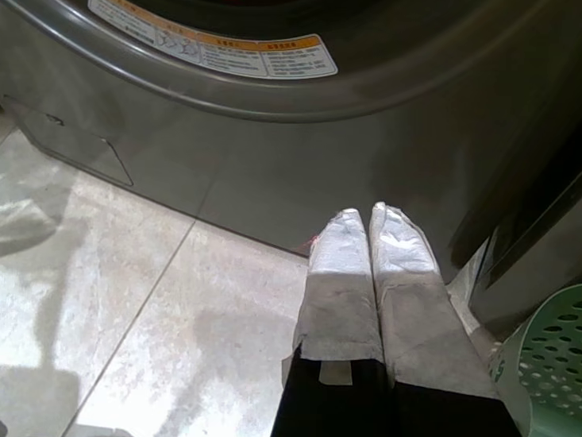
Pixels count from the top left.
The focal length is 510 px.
Q: Can you tell how far the surface at (497, 334) is from the camera?
A: 99.4 centimeters
B: 44.6 centimeters
C: 66.6 centimeters
D: 148.3 centimeters
A: C
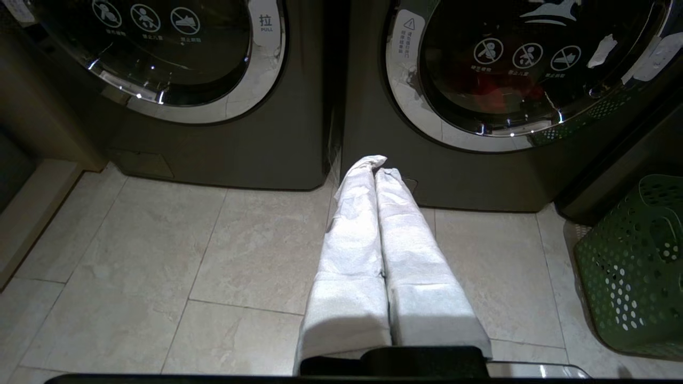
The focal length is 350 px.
Q: Can you tell how far the clothes at (494, 96) is from the camera?
A: 131.0 centimeters
B: 77.9 centimeters
C: 46.4 centimeters
D: 27.6 centimeters
A: B
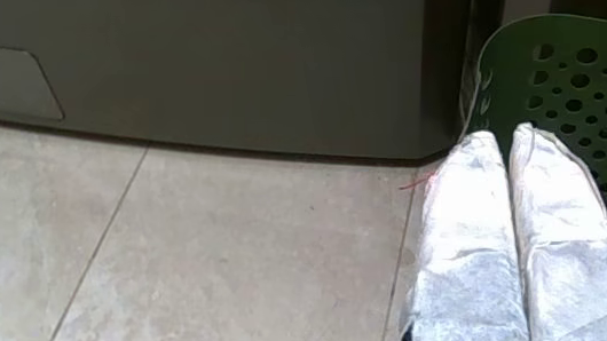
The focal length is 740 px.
Q: Can you tell how far the surface at (513, 88) is from the camera?
A: 67.5 centimeters
B: 37.9 centimeters
A: A
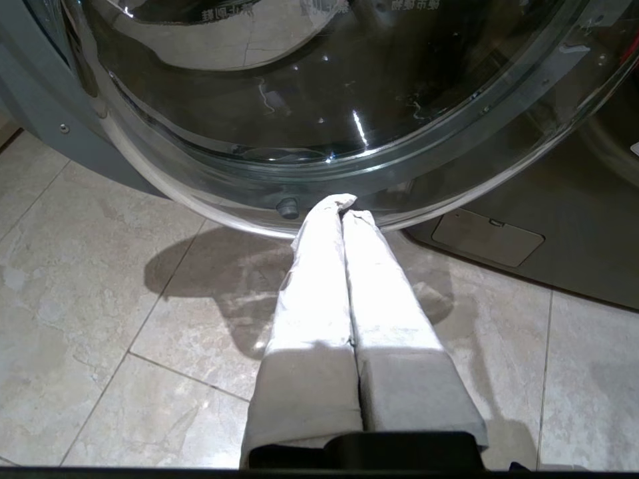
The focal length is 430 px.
Q: Can you tell how far the surface at (626, 253) is from the camera?
A: 33.9 centimeters
B: 71.3 centimeters
A: B
